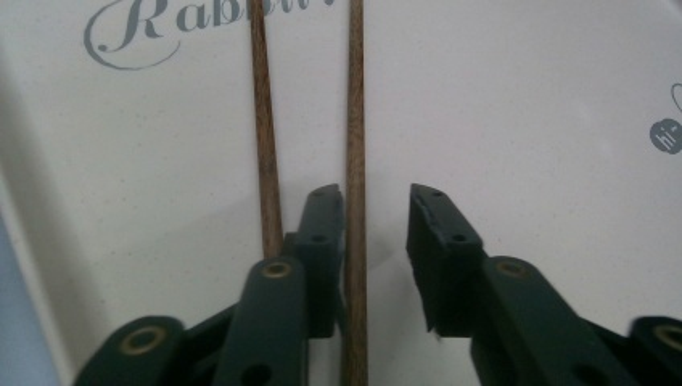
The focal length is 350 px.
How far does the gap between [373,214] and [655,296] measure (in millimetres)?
126

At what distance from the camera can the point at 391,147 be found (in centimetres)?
13.2

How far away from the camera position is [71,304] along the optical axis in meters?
0.088

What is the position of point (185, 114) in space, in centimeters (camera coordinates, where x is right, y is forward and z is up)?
(-5.1, 11.4, 2.6)

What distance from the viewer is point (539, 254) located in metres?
0.134

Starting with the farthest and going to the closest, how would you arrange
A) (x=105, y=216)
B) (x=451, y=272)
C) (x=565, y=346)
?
(x=105, y=216), (x=451, y=272), (x=565, y=346)

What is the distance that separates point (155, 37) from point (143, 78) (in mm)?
17

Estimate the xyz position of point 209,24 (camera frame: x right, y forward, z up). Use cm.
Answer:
(-4.9, 12.9, 6.3)

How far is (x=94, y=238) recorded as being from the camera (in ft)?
0.311

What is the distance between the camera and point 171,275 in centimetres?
9.7

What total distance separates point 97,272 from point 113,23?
0.278 feet

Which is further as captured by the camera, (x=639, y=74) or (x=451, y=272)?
(x=639, y=74)

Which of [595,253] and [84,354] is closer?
[84,354]

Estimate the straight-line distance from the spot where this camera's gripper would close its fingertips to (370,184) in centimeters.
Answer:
1.5

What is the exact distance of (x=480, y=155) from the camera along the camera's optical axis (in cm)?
14.3

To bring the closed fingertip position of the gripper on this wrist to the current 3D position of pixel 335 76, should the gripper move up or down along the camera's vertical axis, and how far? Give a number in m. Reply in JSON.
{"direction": "up", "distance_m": 0.053}

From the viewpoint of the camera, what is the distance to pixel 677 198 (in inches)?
6.63

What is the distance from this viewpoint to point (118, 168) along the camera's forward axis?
0.103 m

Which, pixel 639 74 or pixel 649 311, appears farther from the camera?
pixel 639 74

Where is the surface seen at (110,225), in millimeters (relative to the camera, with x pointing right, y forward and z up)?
(-65, 97, -9)

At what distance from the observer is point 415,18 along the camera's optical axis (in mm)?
161

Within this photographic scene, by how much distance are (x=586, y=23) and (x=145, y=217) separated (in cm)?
24.6

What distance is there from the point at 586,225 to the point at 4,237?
0.653 ft

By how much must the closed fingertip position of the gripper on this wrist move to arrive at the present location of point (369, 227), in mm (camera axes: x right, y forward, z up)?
(0, 5, -4)

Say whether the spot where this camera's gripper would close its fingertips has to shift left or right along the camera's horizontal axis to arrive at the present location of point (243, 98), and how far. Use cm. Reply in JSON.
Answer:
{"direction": "left", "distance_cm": 4.4}

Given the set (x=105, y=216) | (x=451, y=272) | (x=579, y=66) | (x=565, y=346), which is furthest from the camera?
(x=579, y=66)

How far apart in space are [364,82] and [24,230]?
0.115m
